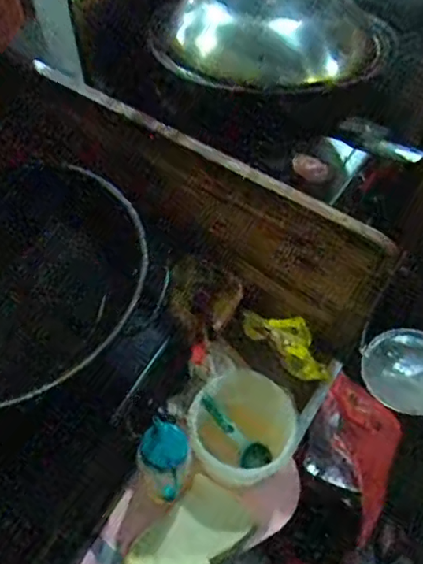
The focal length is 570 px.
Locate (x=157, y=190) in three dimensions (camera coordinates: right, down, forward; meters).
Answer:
(-0.070, -0.118, 0.735)

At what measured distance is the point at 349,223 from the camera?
588mm

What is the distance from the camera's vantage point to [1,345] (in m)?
0.70

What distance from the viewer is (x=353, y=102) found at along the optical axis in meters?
0.74

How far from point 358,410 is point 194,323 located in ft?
1.04

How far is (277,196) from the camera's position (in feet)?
2.03

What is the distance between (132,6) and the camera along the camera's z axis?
28.90 inches

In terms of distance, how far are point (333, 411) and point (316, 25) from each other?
55.1cm

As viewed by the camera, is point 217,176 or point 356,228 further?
point 217,176

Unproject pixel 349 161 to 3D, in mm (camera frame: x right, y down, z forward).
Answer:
(218, -191, 911)

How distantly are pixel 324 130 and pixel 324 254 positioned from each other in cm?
20.7

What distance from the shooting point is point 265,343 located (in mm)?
778

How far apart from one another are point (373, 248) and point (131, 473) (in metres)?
0.38

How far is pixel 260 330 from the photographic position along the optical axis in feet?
2.56

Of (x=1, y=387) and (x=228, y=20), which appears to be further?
(x=228, y=20)

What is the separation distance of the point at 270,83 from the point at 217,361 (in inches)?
14.70

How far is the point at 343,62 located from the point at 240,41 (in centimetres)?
13.7

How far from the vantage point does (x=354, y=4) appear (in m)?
0.81

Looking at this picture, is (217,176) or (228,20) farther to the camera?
(228,20)

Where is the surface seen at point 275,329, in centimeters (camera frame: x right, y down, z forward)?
(8.6, 6.4, 77.6)

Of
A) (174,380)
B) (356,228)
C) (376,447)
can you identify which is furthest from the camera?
(376,447)

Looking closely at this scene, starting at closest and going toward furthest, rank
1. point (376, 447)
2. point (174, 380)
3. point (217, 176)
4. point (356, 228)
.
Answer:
point (356, 228) < point (217, 176) < point (174, 380) < point (376, 447)

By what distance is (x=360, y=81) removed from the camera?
2.414 feet
